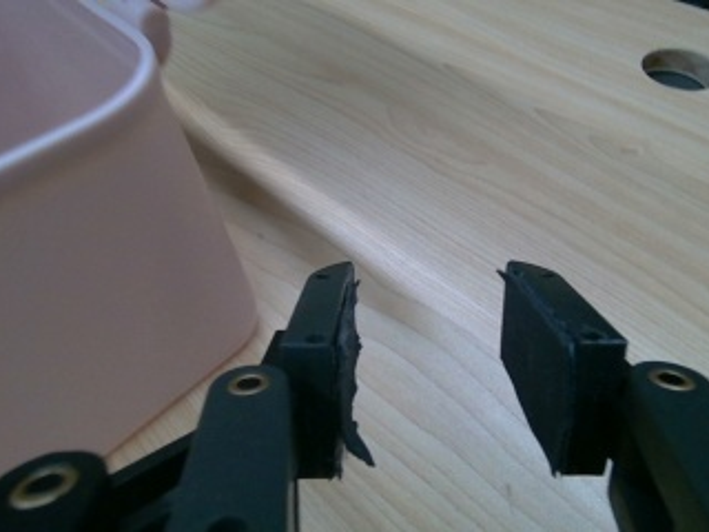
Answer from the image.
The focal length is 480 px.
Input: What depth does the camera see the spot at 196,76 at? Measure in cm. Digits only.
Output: 35.0
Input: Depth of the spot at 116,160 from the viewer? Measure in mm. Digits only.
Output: 126
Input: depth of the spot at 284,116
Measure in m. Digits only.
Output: 0.313
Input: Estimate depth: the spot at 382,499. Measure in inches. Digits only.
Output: 6.8
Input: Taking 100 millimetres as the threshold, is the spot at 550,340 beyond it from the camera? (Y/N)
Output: N
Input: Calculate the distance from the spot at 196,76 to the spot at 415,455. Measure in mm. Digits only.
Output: 299
